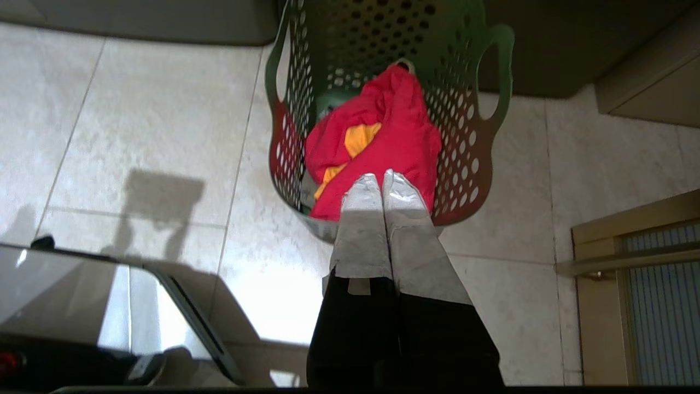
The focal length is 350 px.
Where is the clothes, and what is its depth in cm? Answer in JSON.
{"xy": [399, 131], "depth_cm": 58.3}
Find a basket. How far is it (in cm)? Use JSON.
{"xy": [470, 142], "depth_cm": 49.7}
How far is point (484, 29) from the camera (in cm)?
49.7
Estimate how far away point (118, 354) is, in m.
0.402
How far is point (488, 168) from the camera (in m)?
0.443
